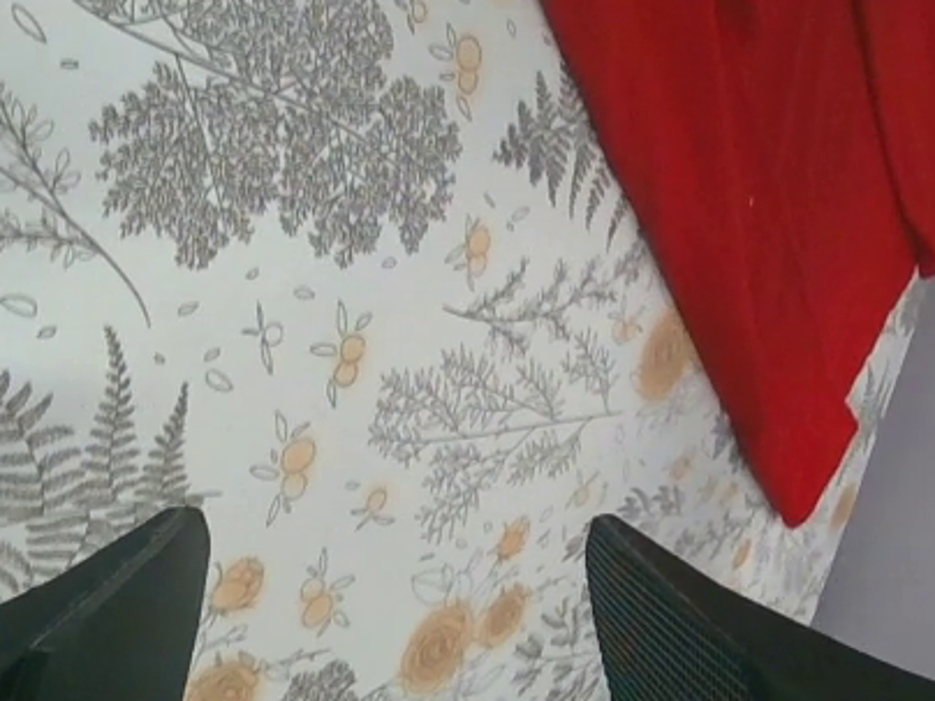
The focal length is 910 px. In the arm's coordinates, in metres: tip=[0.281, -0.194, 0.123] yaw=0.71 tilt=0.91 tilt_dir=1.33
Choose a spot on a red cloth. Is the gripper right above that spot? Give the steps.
Red cloth: pixel (746, 8)
Going straight down, the gripper lands at: (73, 373)
Gap right in the picture ≈ 0.290 m
Gap up in the picture ≈ 0.087 m
Picture right, in the arm's axes = (cos(yaw), sin(yaw)) = (cos(0.71), sin(0.71)) = (0.758, 0.652)
Picture up, in the arm's axes = (-sin(yaw), cos(yaw)) = (-0.652, 0.758)
Move = gap right × picture right + gap up × picture up = 0.290 × (0.758, 0.652) + 0.087 × (-0.652, 0.758) = (0.163, 0.255) m
Goal = tip + move = (0.281, -0.194) + (0.163, 0.255) = (0.444, 0.061) m
Distance to move = √(0.163² + 0.255²) = 0.303 m
Lined up (within 0.02 m)? 0.303 ≥ 0.02, so no
